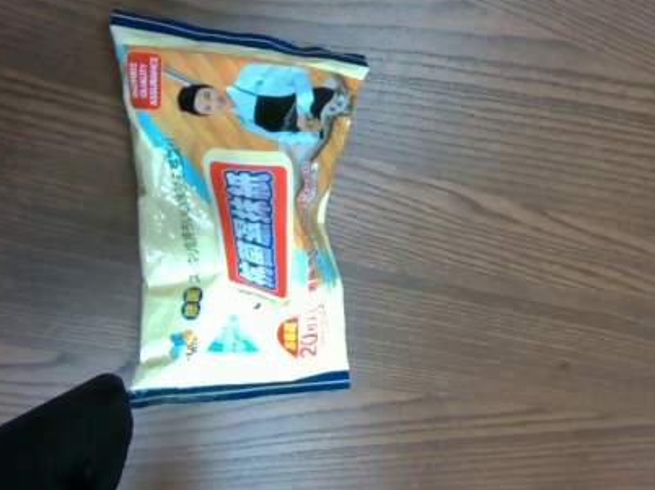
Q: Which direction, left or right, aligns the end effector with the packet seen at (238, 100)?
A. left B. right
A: A.
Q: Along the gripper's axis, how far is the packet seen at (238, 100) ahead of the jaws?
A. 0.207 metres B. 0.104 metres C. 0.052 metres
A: A.
